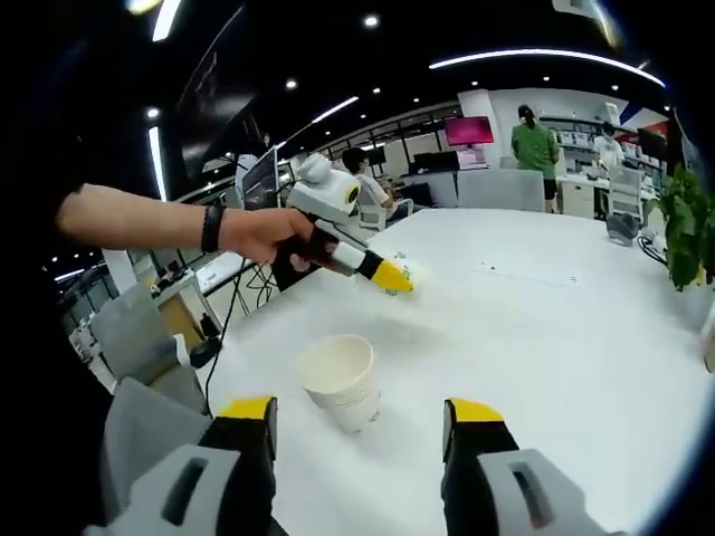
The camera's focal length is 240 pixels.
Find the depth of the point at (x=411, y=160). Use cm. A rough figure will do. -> about 475 cm
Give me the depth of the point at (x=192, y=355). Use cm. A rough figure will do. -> about 44 cm
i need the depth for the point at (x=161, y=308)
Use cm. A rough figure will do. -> about 127 cm
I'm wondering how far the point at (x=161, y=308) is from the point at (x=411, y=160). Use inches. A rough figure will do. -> about 211 in
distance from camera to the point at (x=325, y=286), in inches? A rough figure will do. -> about 25 in
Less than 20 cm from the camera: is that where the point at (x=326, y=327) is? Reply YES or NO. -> NO
